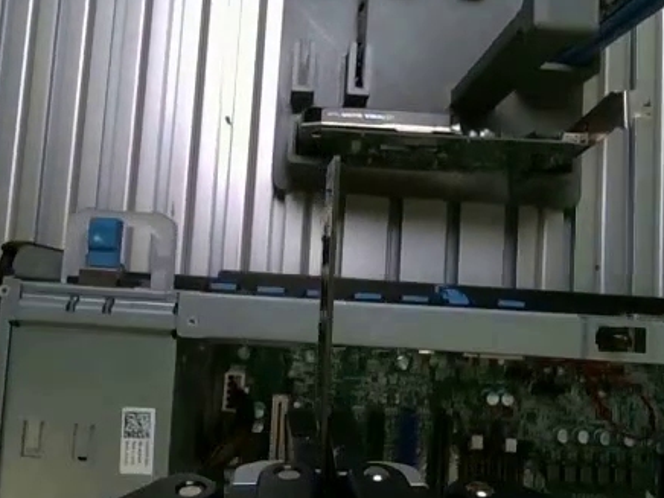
Input: Estimate the distance between the camera and the surface at (26, 69). Report lengths in centimetres.
Output: The surface at (26, 69) is at a depth of 39.7 cm.
Input: What distance is there between the surface at (191, 363) and the surface at (223, 395) in centimetres?
Output: The distance from the surface at (191, 363) to the surface at (223, 395) is 9.7 cm.
Input: distance camera the surface at (185, 188)
Report lengths in centimetres.
Output: The distance between the camera and the surface at (185, 188) comes out to 40.0 cm.
